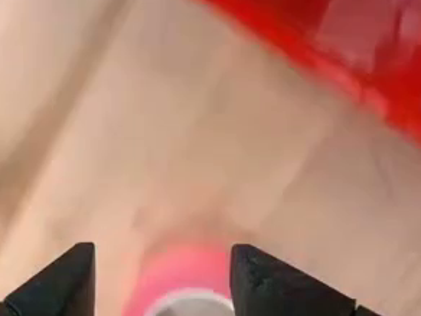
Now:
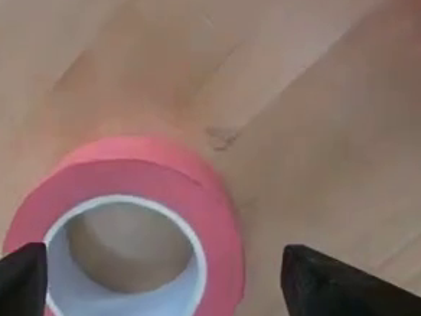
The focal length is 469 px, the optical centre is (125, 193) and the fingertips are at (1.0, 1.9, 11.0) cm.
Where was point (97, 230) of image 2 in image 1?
[179, 314]
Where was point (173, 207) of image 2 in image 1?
[220, 290]
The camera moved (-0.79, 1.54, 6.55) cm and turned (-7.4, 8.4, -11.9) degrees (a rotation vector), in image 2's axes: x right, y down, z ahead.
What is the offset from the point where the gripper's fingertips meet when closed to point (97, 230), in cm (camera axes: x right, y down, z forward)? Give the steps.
Same point in image 1: (179, 314)
Lens distortion: small, but there's too little parallax to triangulate reliably
Depth by eye ≈ 14.1 cm
Right of the camera = (x − centre x) × depth ÷ focal length = (97 − 125) × 14.1 ÷ 469 = -0.8 cm
Down from the camera = (y − centre y) × depth ÷ focal length = (230 − 193) × 14.1 ÷ 469 = 1.1 cm
Offset = (right, down, depth) − fingertips = (-0.8, 1.1, 14.1) − (1.0, 1.9, 11.0) = (-1.8, -0.8, 3.1) cm
Between the fingers? no
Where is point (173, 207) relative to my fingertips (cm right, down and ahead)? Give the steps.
Same point in image 1: (220, 290)
Lens distortion: small
Corrected for the turn = (220, 290) rotated by (7.4, -8.4, 11.9) degrees = (134, 237)
Shift in x = 134 − 173 = -39 px
Pixels from centre = 134 − 125 = 9 px
Depth = (focal length × move right − pixels from centre × move ahead) ÷ shift = (469 × (-0.79) − 9 × 6.55) ÷ (-39) = (-370.51 − 58.95) ÷ (-39) = -429.46 ÷ (-39) = 11.0 cm
Right of the camera = (x − centre x) × depth ÷ focal length = (173 − 125) × 11.0 ÷ 469 = 1.1 cm
Down from the camera = (y − centre y) × depth ÷ focal length = (207 − 193) × 11.0 ÷ 469 = 0.3 cm
Offset = (right, down, depth) − fingertips = (1.1, 0.3, 11.0) − (1.0, 1.9, 11.0) = (0.1, -1.6, 0.0) cm
Between the fingers? maybe
